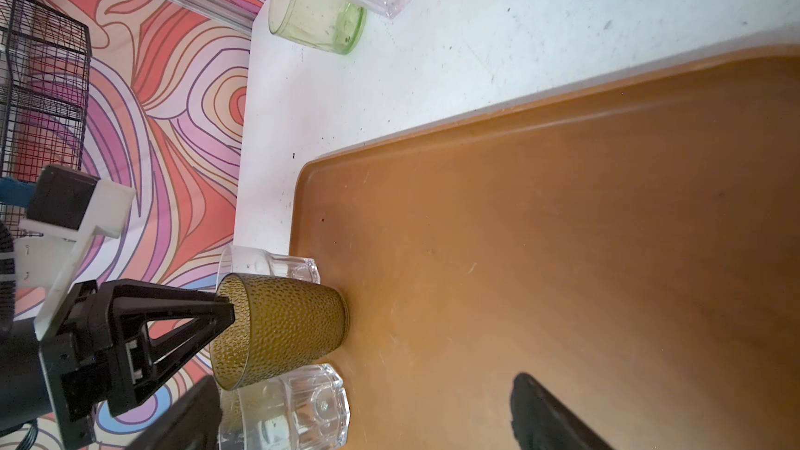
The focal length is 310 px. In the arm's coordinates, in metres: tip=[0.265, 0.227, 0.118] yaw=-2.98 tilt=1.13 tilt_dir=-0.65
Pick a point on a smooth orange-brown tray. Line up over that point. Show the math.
Smooth orange-brown tray: at (586, 239)
Spot straight below the gripper: (529, 354)
Gap right in the picture ≈ 0.032 m
Gap up in the picture ≈ 0.047 m
Picture right, in the arm's axes = (cos(yaw), sin(yaw)) = (cos(-2.98), sin(-2.98)) = (-0.987, -0.161)
Picture up, in the arm's axes = (-sin(yaw), cos(yaw)) = (0.161, -0.987)
Move = gap right × picture right + gap up × picture up = 0.032 × (-0.987, -0.161) + 0.047 × (0.161, -0.987) = (-0.024, -0.052) m
Target = tip + move = (0.265, 0.227) + (-0.024, -0.052) = (0.241, 0.175) m
Length of the move = √((-0.024)² + (-0.052)²) = 0.057 m
Lined up before moving (within 0.02 m)? 0.057 ≥ 0.02, so no
